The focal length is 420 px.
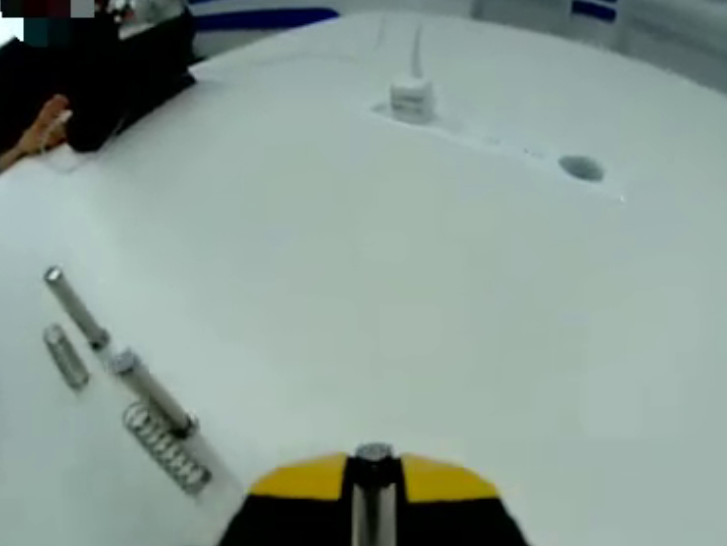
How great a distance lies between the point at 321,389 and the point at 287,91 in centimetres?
41.7

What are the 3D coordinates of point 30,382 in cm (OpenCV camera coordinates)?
(-21.1, 7.0, 19.2)

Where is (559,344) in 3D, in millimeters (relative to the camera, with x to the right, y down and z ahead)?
(98, 37, 191)

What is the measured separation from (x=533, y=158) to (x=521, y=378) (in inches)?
8.55

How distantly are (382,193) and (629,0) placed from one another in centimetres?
77.8

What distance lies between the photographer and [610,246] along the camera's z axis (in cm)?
23.8

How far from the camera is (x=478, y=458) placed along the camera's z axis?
155mm

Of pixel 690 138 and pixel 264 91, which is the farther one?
pixel 264 91

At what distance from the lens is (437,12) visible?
6.262 feet

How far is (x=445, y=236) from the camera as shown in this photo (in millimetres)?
257

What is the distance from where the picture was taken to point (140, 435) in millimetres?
166

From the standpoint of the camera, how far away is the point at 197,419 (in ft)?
0.582

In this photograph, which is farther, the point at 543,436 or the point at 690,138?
the point at 690,138

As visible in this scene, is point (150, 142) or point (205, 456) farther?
point (150, 142)

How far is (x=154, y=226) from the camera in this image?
0.965ft

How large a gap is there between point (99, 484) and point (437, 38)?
2.540 ft

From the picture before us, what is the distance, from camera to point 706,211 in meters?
0.259

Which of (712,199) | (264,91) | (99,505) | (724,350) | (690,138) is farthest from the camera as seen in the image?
(264,91)

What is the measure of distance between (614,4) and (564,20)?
31.9 cm

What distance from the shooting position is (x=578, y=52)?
24.20 inches

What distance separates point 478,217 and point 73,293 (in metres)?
0.254

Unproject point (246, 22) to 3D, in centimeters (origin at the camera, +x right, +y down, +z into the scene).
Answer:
(-98.5, -206.3, 288.1)

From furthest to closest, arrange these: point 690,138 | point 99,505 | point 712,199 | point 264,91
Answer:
point 264,91
point 690,138
point 712,199
point 99,505
